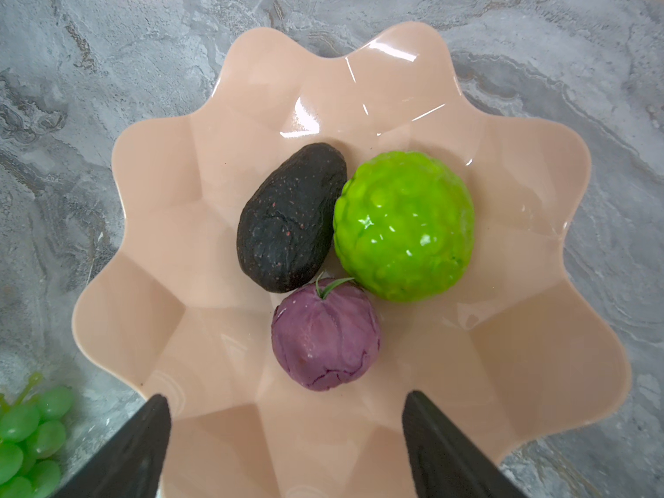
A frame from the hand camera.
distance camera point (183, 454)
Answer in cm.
about 12.8 centimeters
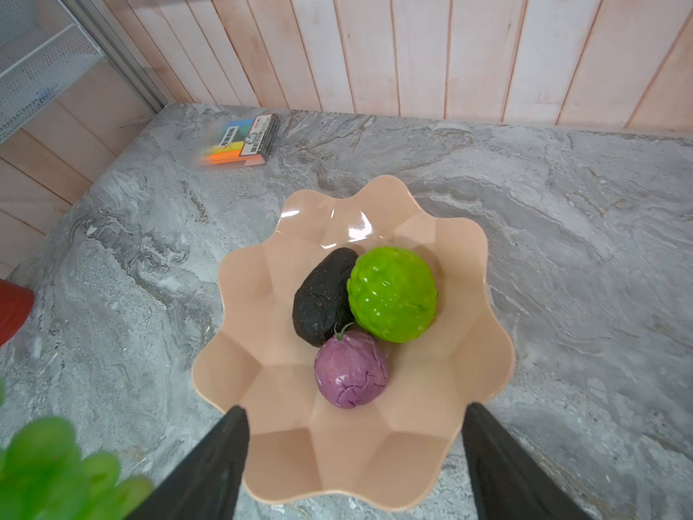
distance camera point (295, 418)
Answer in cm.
about 23.7 centimeters
